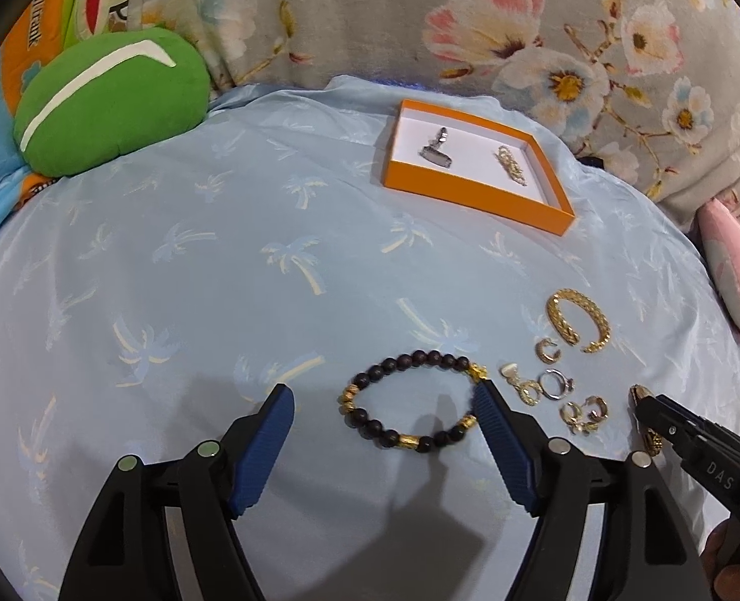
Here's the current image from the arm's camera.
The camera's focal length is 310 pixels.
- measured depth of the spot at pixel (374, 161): 12.7 inches
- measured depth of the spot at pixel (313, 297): 6.9 inches
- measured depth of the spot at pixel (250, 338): 5.9 inches
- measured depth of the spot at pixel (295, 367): 5.6 inches
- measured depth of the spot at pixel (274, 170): 10.6 inches
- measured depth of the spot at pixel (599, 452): 5.0 inches
